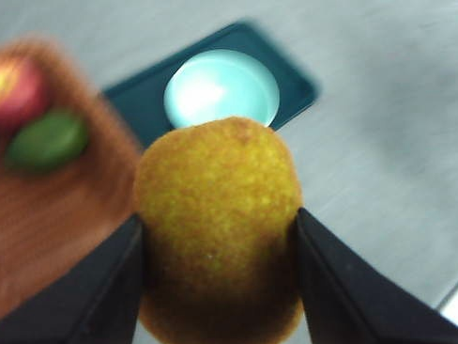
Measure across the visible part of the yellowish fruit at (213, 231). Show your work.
Physical size ≈ 3.6 cm
Opposite edges: (145, 231), (288, 231)
Apparent size = 288 - 145 = 143 px
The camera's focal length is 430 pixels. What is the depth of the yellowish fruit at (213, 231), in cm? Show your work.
Depth = focal length × physical size / apparent size = 430 × 3.6 / 143 = 10.8 cm
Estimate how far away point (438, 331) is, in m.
0.07
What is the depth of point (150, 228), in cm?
10.9
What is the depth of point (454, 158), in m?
0.55
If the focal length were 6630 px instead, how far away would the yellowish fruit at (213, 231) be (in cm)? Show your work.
Depth = focal length × physical size / apparent size = 6630 × 3.6 / 143 = 166.9 cm
